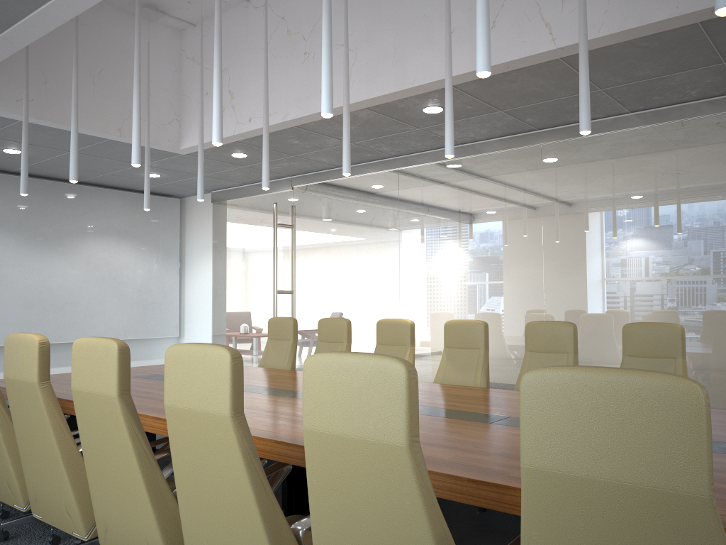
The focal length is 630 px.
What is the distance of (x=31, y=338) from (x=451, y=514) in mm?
3087

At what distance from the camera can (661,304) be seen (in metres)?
6.28

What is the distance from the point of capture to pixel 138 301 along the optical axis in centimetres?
1065

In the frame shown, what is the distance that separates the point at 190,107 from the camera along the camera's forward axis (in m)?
7.76

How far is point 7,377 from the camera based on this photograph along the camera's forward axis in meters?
3.60

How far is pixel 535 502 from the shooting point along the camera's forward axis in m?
1.60

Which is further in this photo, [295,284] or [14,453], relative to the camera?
[295,284]

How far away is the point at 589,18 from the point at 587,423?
158 inches

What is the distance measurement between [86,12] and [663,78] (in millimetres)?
6012

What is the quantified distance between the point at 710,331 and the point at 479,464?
4.43m

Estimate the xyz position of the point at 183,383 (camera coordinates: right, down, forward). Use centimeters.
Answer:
(-72, 45, 253)

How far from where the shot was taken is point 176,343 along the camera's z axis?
1143 centimetres

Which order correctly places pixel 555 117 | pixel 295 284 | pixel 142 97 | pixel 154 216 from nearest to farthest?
pixel 555 117 → pixel 142 97 → pixel 295 284 → pixel 154 216

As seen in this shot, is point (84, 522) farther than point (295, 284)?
No

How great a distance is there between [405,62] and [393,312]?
3.62m

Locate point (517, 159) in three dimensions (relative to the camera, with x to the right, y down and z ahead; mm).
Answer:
(1802, -1316, 7315)

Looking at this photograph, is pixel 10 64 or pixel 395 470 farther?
pixel 10 64

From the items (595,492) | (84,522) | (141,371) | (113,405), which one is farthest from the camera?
(141,371)

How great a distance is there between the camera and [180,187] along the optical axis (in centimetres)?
1053

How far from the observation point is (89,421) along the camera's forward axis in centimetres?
307

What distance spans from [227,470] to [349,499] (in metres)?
0.62

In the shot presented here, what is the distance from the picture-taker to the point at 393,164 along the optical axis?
842 centimetres

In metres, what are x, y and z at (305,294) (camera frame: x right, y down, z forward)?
(-0.87, 0.32, 9.43)
